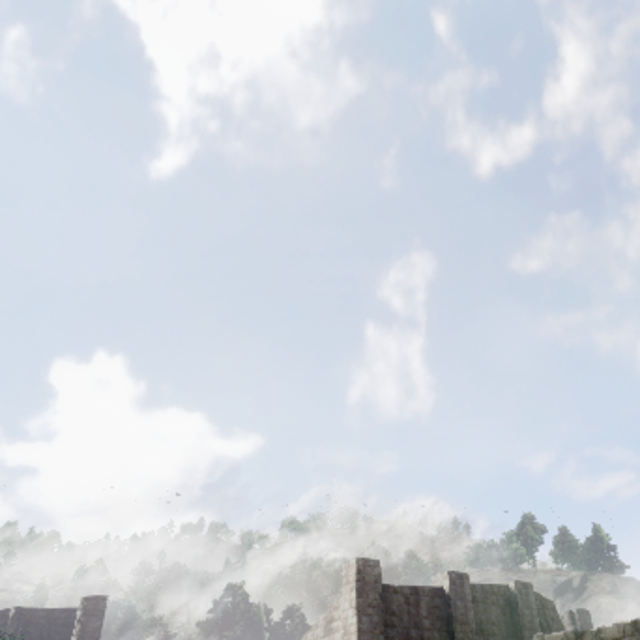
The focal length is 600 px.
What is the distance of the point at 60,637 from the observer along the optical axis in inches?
1809

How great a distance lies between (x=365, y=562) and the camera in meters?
25.4

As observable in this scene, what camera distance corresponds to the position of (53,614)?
4664cm

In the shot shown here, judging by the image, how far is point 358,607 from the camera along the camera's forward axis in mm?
24098

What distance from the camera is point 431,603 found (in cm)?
2596
